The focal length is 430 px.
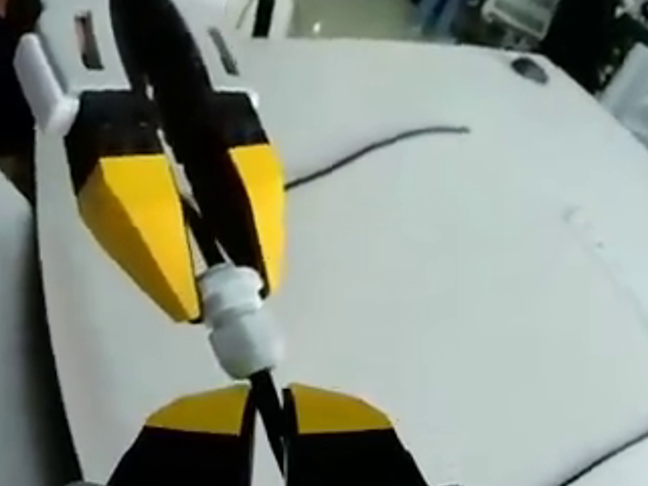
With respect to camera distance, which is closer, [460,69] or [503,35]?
[460,69]

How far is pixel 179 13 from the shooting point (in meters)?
0.12

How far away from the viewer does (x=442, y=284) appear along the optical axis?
0.38 m

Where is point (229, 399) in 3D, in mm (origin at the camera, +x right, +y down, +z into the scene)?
(-22, 40, 101)

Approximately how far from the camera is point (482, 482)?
26.8 centimetres

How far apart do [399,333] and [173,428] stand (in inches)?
10.72

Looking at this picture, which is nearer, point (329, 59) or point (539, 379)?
point (539, 379)

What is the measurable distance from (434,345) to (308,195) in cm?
18.1

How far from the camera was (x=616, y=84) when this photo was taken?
2.910 ft

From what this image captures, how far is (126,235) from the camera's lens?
0.10m

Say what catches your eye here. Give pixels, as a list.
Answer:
- thin black cable (272,422)

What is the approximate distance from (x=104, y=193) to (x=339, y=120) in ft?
1.45

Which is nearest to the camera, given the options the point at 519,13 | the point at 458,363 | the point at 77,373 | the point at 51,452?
the point at 51,452

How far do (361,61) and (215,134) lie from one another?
0.58 metres

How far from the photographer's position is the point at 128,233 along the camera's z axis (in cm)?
9.6

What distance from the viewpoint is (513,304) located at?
389mm

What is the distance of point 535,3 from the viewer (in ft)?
7.13

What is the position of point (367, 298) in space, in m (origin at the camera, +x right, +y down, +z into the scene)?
(0.036, 0.046, 0.349)
